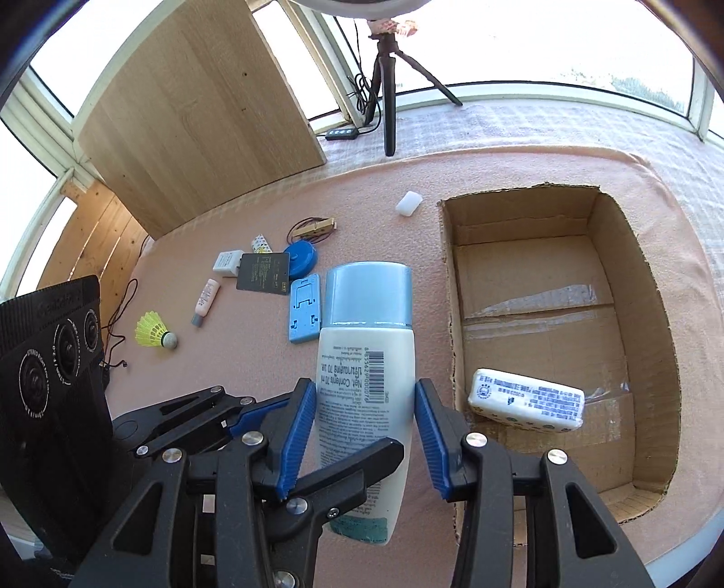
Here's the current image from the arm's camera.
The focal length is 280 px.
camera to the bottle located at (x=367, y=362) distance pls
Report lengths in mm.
110 mm
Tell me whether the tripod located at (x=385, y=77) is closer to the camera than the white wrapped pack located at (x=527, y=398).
no
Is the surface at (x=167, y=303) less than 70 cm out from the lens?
yes
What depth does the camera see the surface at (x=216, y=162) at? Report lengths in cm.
41.3 cm
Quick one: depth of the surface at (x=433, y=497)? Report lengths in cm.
18.3 cm
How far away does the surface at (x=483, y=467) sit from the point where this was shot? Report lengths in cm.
6.4 cm
